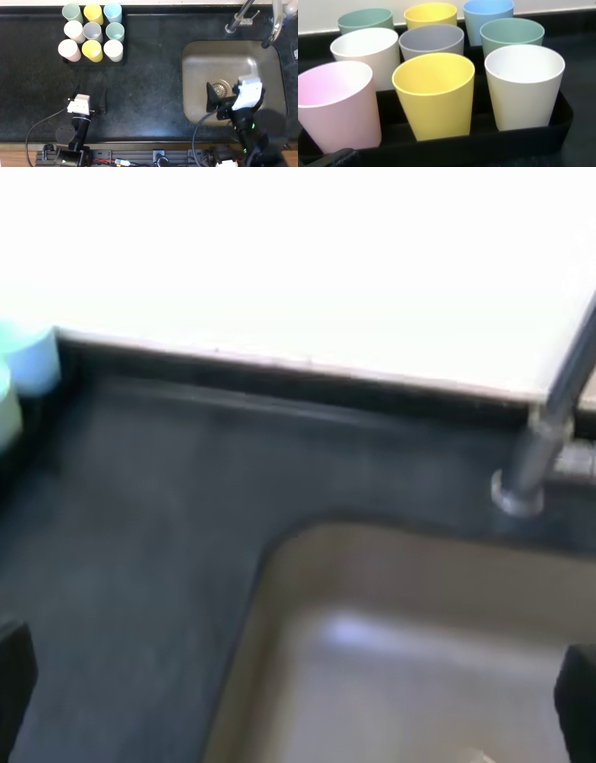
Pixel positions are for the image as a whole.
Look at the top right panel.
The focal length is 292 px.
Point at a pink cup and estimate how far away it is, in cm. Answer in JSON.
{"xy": [333, 104], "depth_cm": 23.2}
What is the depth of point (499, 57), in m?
0.289
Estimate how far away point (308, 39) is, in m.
0.463
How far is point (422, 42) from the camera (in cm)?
36.5
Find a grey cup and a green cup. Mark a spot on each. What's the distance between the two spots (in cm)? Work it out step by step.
Grey cup: pixel (431, 41), depth ≈ 36.9 cm
Green cup: pixel (512, 35), depth ≈ 37.4 cm
Offset in the image plane ≈ 10.3 cm
Depth offset = 37.4 − 36.9 = 0.5 cm
Straight-line distance = √(offset in the image plane² + depth offset²) = √(10.3² + 0.5²) = 10.3 cm
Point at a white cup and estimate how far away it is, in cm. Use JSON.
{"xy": [523, 86], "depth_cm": 24.7}
